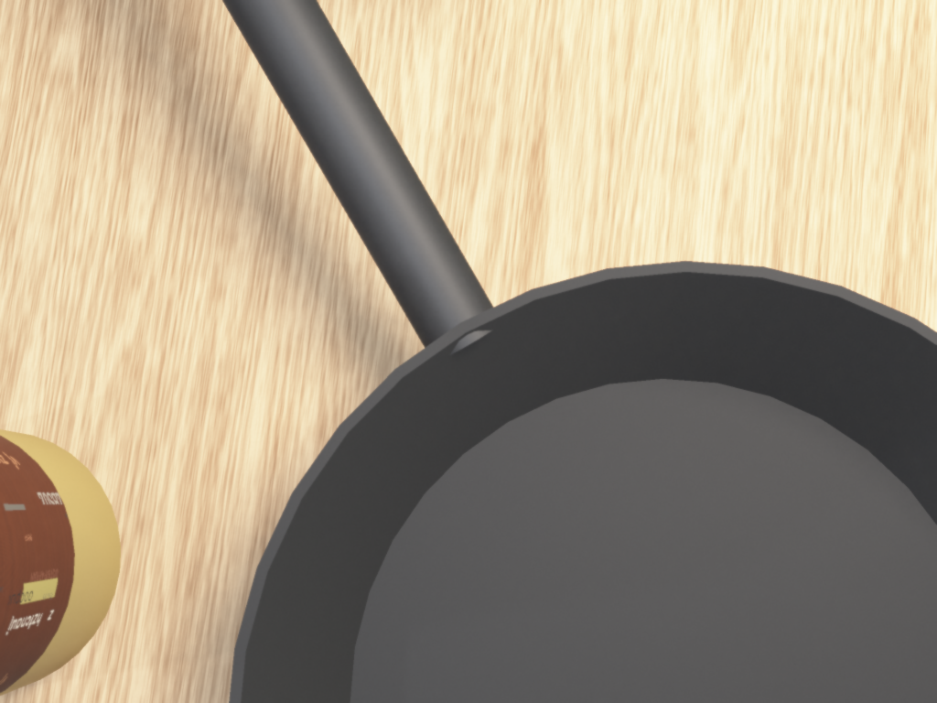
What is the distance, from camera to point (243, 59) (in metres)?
0.357

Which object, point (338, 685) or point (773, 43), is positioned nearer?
point (338, 685)

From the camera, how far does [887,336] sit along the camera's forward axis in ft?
1.000

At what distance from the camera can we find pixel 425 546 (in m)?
0.333

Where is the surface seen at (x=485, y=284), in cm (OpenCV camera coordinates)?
(0.5, -2.1, 34.7)

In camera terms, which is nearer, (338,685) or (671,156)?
(338,685)

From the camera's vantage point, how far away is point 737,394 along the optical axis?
13.33 inches

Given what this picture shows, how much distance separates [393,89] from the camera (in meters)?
0.356

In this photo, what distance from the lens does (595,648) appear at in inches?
12.94

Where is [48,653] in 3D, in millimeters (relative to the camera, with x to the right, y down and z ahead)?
(-110, 79, 299)

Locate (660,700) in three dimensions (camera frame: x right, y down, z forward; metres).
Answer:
(0.055, 0.100, 0.327)

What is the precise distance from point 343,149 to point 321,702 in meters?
0.151

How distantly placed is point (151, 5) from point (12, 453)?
0.503 feet

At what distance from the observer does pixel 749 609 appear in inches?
13.00

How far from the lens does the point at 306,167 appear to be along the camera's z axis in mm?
352

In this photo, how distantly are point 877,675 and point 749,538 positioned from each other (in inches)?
2.07

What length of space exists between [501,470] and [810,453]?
0.091 m

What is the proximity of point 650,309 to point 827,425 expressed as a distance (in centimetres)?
7.0

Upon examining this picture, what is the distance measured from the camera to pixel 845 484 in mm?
335

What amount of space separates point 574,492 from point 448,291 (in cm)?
7.6

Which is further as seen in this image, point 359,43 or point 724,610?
point 359,43
